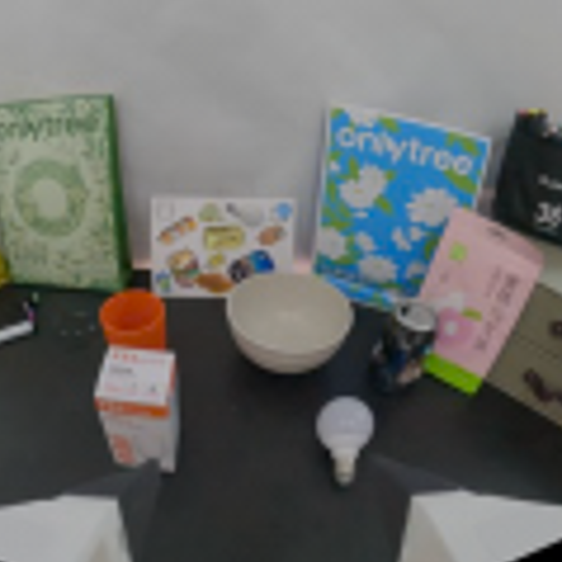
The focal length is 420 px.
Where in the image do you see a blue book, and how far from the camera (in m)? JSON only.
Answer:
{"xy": [399, 200], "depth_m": 0.515}

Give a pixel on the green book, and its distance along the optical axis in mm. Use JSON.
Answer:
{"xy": [54, 191], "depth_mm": 508}

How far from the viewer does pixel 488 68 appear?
0.475m

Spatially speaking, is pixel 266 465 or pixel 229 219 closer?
pixel 266 465

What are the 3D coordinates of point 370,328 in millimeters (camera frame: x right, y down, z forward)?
(130, 69, 587)

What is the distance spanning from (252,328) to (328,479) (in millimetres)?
221

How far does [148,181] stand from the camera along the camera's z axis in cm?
55.5

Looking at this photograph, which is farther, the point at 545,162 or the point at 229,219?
the point at 229,219

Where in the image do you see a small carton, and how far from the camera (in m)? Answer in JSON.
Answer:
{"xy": [134, 403], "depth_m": 0.305}

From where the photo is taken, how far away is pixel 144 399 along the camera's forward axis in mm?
307

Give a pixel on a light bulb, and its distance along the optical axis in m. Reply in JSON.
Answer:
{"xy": [347, 432], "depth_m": 0.381}

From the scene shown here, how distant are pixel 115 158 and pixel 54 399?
32.5 cm

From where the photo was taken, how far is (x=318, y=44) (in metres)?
0.452

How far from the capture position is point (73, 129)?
1.539 feet

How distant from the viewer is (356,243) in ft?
1.887

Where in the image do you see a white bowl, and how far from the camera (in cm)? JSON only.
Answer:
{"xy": [290, 323], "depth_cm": 55.2}

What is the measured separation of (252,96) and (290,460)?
0.435 metres

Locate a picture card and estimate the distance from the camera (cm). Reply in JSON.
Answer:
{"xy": [224, 243], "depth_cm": 59.1}

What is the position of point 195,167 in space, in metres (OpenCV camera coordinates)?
(-0.117, -0.157, 0.547)

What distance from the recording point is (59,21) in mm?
394

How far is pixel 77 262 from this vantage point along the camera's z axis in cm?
56.4

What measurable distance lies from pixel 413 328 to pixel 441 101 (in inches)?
12.50

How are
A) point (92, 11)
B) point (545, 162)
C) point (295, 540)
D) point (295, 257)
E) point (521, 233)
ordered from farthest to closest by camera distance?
1. point (295, 257)
2. point (521, 233)
3. point (545, 162)
4. point (92, 11)
5. point (295, 540)
